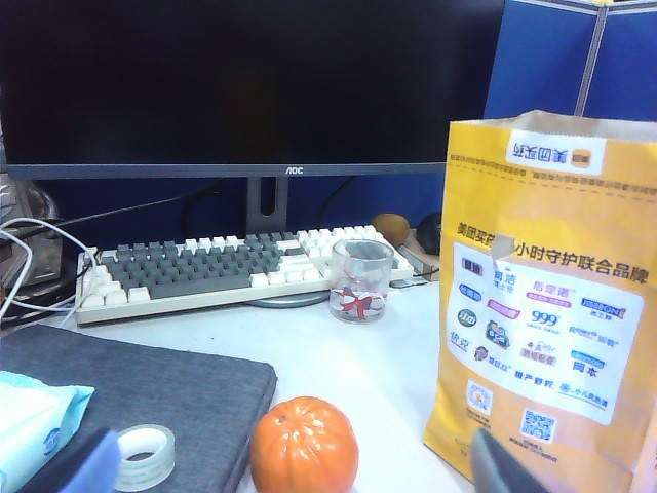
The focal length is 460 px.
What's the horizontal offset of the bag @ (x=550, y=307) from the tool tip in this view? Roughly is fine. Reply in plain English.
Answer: For the bag @ (x=550, y=307): 13 cm to the right.
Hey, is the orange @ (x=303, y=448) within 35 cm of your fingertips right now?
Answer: yes
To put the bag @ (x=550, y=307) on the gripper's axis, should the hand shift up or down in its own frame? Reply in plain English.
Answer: For pointing at the bag @ (x=550, y=307), the required vertical shift in the end effector's frame is down.
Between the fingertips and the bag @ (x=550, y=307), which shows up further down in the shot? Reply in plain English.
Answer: The fingertips are further down in the shot.
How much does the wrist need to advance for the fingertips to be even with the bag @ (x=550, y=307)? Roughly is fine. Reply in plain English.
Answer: 16 cm ahead.
